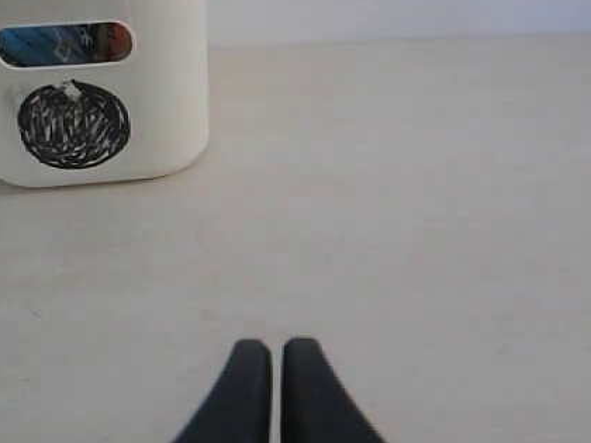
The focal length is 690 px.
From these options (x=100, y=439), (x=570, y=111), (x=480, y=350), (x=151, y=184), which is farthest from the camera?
(x=570, y=111)

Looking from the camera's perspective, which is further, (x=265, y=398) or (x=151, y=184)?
(x=151, y=184)

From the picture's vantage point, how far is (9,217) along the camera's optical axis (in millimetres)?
445

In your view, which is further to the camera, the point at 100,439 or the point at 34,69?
the point at 34,69

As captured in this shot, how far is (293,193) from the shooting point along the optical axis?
1.526 ft

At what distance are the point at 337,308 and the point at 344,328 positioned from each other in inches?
0.61

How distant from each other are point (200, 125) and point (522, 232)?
8.85 inches

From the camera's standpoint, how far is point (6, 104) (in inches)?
16.56

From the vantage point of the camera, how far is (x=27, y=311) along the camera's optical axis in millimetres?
376

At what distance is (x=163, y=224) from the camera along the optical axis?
439mm

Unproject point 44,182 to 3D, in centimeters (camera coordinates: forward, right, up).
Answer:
(46.0, -16.7, 2.6)

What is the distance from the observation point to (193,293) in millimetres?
387

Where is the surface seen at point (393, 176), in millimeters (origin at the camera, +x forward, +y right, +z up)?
(482, 68, 31)

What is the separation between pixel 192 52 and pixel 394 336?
21.6cm

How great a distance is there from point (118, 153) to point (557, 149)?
0.311 meters

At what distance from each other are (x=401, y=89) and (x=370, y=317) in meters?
0.276

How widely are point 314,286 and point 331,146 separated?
15.3 centimetres

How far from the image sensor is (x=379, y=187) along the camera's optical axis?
0.471m

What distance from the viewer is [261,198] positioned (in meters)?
0.461

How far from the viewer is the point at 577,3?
66.0cm

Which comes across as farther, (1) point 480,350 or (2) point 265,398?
(1) point 480,350

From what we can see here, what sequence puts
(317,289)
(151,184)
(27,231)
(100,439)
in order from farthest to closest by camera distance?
(151,184) → (27,231) → (317,289) → (100,439)

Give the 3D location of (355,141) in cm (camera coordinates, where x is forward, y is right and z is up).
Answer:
(52.1, 4.5, 6.0)
